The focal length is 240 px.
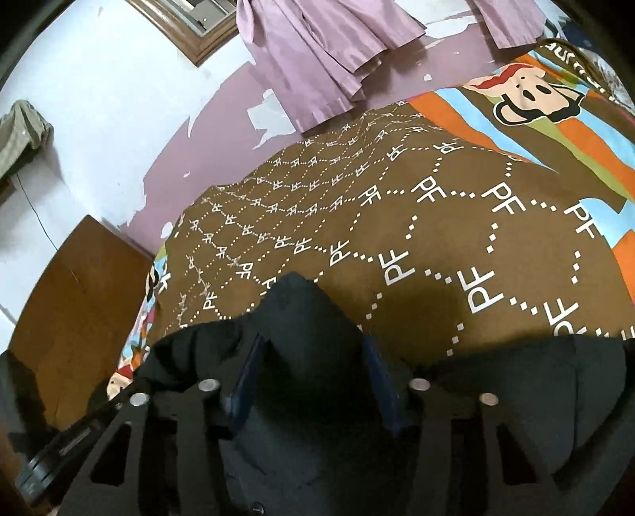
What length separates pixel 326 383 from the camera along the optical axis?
4.40 inches

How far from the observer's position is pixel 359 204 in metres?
0.256

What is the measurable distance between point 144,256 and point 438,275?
126.6 centimetres

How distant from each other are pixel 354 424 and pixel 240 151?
2.780 feet

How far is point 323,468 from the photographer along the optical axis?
0.098 meters

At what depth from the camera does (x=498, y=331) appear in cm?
11.5

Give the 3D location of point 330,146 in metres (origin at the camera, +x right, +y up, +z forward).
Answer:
(0.039, 0.297, 0.505)

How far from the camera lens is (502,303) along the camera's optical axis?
119mm

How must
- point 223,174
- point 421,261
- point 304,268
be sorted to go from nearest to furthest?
point 421,261
point 304,268
point 223,174

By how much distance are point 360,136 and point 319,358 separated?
17.98 inches

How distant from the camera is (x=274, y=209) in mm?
486

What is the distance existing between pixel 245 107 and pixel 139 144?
45.7 cm

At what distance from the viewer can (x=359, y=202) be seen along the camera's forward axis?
0.847 feet

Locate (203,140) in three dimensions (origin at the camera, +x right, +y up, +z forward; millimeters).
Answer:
(-382, 468, 687)

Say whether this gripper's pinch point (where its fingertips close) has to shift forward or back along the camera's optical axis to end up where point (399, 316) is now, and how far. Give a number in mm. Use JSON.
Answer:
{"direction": "forward", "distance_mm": 39}

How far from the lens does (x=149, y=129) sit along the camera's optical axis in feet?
2.024

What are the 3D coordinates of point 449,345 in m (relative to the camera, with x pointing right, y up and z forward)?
(0.088, -0.045, 0.136)

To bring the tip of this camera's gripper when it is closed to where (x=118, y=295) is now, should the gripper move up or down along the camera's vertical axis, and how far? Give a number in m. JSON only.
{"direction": "down", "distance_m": 0.050}

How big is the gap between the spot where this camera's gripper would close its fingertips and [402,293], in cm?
8.2

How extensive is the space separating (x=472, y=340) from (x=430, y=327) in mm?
32

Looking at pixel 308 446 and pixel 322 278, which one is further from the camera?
pixel 322 278

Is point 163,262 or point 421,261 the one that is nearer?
point 421,261

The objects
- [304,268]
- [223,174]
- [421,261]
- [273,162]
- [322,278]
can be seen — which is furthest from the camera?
[223,174]

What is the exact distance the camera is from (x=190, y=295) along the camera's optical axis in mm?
436

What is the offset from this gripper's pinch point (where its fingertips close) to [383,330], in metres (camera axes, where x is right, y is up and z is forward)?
(0.051, -0.004, 0.043)

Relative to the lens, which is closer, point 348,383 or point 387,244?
point 348,383

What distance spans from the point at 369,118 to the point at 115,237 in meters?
1.178
